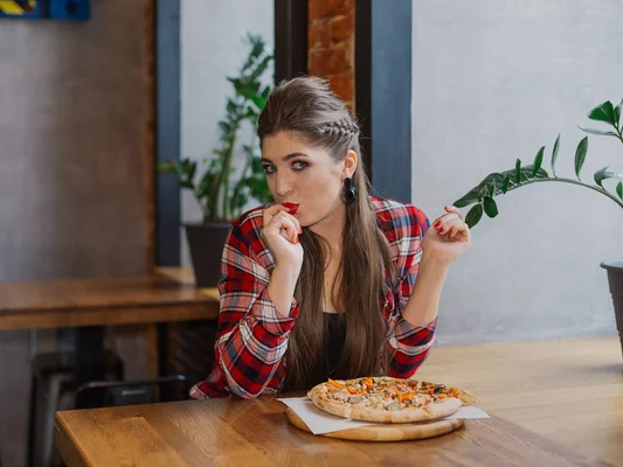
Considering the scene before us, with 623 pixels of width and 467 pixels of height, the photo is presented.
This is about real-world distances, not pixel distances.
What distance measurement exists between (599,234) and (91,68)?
2647mm

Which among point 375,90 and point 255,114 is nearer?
point 375,90

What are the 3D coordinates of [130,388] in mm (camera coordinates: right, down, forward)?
(-572, 489, 2924)

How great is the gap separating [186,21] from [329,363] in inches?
102

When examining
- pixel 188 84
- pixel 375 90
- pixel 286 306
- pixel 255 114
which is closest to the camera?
pixel 286 306

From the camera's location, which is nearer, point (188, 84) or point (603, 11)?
point (603, 11)

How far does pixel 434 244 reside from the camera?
1.82m

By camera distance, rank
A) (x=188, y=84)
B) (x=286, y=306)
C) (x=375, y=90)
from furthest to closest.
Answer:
(x=188, y=84) → (x=375, y=90) → (x=286, y=306)

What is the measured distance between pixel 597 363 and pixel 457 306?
433mm

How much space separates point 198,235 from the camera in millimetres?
3237

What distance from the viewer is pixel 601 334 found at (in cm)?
263

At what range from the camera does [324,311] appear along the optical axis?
1988 millimetres

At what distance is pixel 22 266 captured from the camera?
4305 millimetres

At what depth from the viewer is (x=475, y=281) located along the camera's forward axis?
2.52 meters

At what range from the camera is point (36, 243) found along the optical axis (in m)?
4.33

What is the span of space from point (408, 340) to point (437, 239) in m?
0.22

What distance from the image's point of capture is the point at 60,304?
3.06 meters

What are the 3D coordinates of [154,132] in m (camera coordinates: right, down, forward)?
(-0.72, -0.47, 4.26)

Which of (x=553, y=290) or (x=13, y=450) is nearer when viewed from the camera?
(x=553, y=290)

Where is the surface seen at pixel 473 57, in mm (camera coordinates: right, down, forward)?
(434, -470, 2487)

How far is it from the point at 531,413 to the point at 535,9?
1284mm

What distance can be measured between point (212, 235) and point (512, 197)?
1.12 metres

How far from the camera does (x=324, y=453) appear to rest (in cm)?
135
